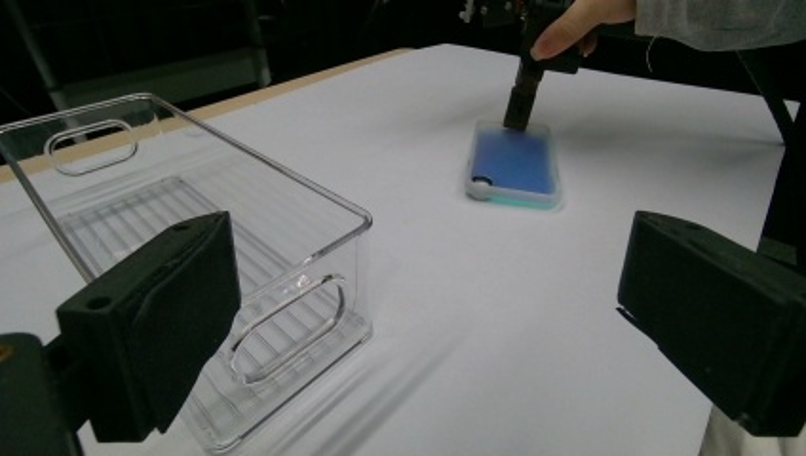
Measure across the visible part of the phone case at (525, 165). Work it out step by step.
Actual size ≈ 7.7 cm
Endpoints: (469, 163), (556, 167)
Apparent size = sqrt((556 - 469)^2 + (167 - 163)^2) = 87 px
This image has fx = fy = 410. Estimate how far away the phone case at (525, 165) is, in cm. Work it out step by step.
Depth = focal length * actual size / apparent size = 410 * 7.7 / 87 = 36.3 cm
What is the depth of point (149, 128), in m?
0.32
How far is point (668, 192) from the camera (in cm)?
33.6
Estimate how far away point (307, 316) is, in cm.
22.9
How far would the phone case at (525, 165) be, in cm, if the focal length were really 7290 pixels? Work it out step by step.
Depth = focal length * actual size / apparent size = 7290 * 7.7 / 87 = 645.2 cm
